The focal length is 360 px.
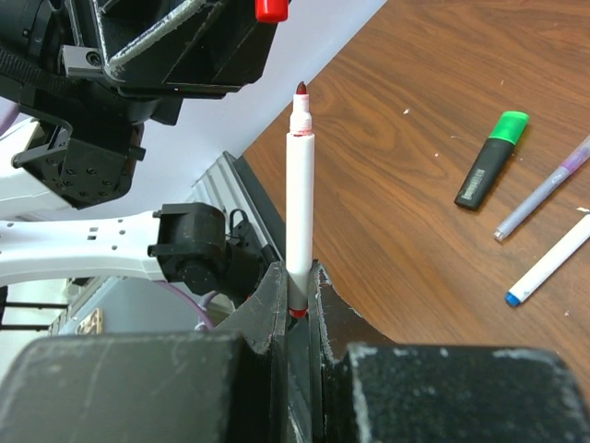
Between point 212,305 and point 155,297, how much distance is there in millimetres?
156

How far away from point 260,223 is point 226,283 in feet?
0.452

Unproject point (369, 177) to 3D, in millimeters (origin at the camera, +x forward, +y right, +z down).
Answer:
(450, 83, -61)

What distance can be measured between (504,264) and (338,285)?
0.169 meters

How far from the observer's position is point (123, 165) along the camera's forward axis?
0.847 feet

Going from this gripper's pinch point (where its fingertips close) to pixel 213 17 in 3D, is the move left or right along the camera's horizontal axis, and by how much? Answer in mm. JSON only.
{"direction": "left", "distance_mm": 26}

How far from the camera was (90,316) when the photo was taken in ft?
2.304

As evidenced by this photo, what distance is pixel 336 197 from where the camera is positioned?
46.9 centimetres

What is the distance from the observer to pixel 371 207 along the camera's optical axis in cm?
42.9

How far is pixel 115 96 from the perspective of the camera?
0.718ft

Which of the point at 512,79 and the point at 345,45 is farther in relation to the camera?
the point at 345,45

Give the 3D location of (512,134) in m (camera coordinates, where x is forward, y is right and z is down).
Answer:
(0.343, 0.200, -0.089)

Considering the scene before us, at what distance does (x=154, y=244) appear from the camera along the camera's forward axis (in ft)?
1.220

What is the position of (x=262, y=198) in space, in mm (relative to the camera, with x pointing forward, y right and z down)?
(563, -62, -44)

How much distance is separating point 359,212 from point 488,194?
0.143 meters

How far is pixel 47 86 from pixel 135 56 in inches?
5.56

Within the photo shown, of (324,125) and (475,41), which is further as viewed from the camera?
(324,125)

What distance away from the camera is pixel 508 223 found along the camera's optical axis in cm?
31.6

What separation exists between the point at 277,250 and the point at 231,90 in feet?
1.126

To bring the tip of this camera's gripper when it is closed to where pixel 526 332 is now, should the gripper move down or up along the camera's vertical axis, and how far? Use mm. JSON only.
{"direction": "down", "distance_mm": 65}

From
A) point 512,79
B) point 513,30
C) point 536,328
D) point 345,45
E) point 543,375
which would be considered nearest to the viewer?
point 543,375

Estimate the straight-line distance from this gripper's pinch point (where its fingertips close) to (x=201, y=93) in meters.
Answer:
0.093

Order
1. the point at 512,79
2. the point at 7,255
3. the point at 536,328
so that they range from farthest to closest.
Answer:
the point at 512,79 > the point at 7,255 > the point at 536,328

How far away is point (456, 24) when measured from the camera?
0.470 metres

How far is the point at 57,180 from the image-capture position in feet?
0.859

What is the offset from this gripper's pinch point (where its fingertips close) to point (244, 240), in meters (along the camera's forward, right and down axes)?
(0.378, -0.082, 0.001)

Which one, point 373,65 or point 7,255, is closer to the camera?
point 7,255
